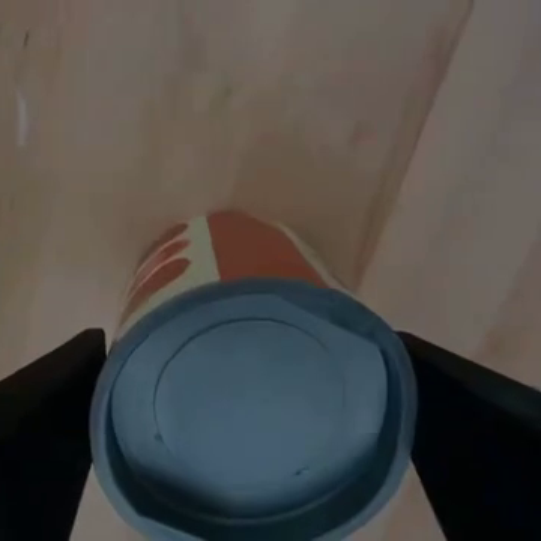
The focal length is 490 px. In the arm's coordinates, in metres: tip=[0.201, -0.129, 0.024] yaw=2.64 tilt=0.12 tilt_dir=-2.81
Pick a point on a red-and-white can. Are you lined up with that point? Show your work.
Red-and-white can: pixel (245, 382)
Going straight down, the gripper lands at: (257, 359)
Offset right in the image ~ -0.006 m
Offset up in the image ~ 0.004 m
Image right, in the arm's axes = (cos(yaw), sin(yaw)) = (cos(2.64), sin(2.64)) = (-0.877, 0.481)
Image up, in the arm's axes = (-sin(yaw), cos(yaw)) = (-0.481, -0.877)
Move = offset right * image right + offset up * image up = -0.006 * (-0.877, 0.481) + 0.004 * (-0.481, -0.877) = (0.003, -0.006) m
Target = tip + move = (0.201, -0.129) + (0.003, -0.006) = (0.204, -0.135) m
Length of the move = sqrt(0.003**2 + (-0.006)**2) = 0.007 m
Lined up (within 0.02 m)? 0.007 < 0.02, so yes
